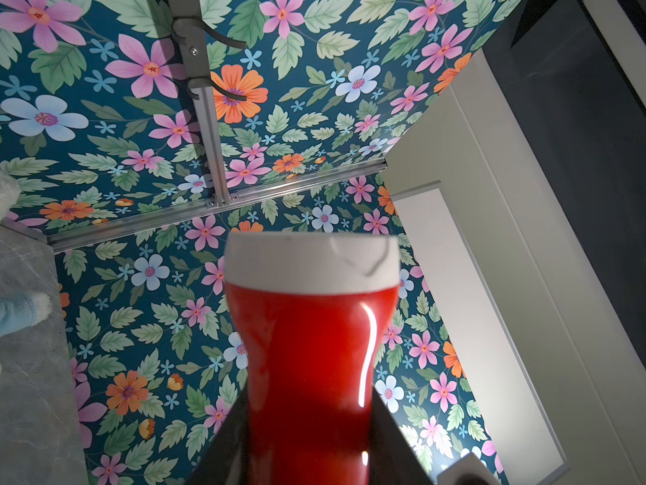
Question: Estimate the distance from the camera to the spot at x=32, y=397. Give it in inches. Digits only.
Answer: 17.7

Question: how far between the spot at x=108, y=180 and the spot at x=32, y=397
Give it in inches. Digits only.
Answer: 15.2

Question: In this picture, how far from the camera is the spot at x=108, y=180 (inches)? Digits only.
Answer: 20.7

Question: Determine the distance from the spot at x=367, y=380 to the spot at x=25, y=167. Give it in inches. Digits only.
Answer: 24.6

